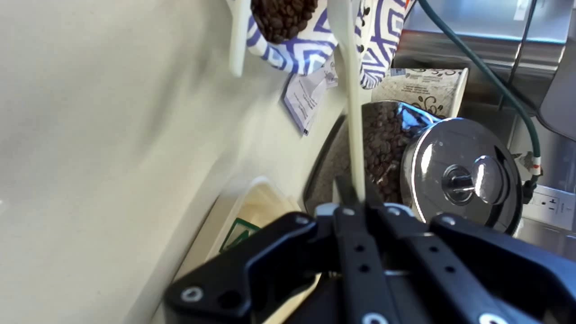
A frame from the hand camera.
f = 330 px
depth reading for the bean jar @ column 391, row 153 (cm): 31.8
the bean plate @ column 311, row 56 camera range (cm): 23.5
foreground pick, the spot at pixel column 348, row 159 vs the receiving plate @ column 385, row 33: spot at pixel column 348, row 159
